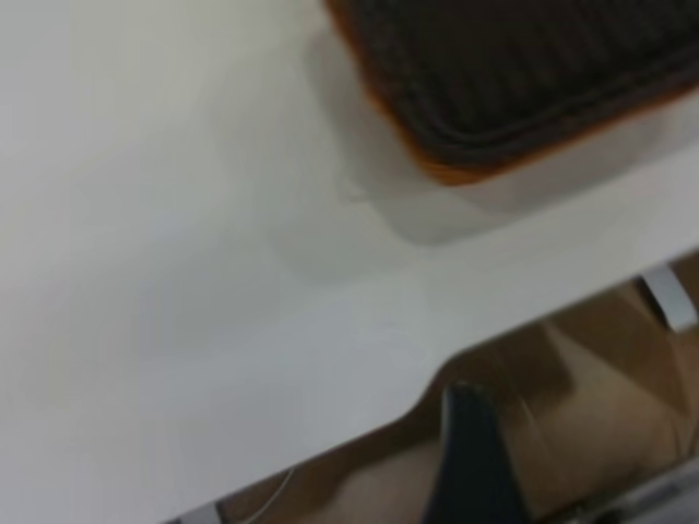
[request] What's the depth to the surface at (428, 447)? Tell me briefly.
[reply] The depth is 40.0 in.
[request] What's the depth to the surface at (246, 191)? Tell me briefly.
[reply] The depth is 19.9 in.
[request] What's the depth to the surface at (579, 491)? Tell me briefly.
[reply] The depth is 40.9 in.
